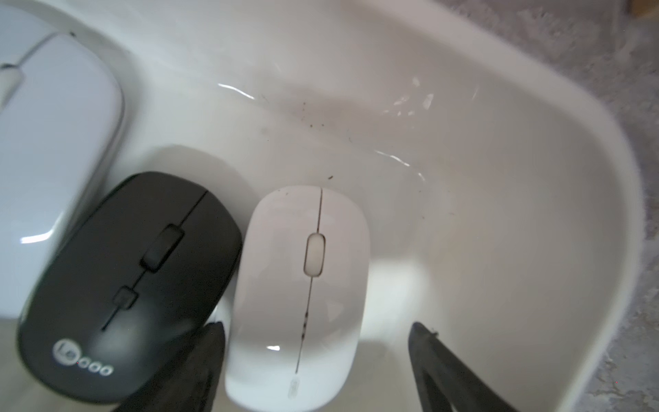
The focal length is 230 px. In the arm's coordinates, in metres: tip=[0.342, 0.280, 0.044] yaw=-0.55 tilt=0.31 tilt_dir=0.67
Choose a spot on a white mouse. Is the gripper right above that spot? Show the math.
White mouse: pixel (303, 271)
Going straight down, the gripper lands at: (317, 334)
Gap right in the picture ≈ -0.006 m
Gap up in the picture ≈ 0.027 m
Picture right, in the arm's axes = (cos(yaw), sin(yaw)) = (cos(-0.55), sin(-0.55)) = (0.853, -0.523)
Picture up, in the arm's axes = (-sin(yaw), cos(yaw)) = (0.523, 0.853)
Move = gap right · picture right + gap up · picture up = -0.006 · (0.853, -0.523) + 0.027 · (0.523, 0.853) = (0.009, 0.026) m
Goal = tip + move = (0.342, 0.280) + (0.009, 0.026) = (0.351, 0.306) m
Distance to move = √(0.009² + 0.026²) = 0.028 m
Lined up (within 0.02 m)? 0.028 ≥ 0.02, so no
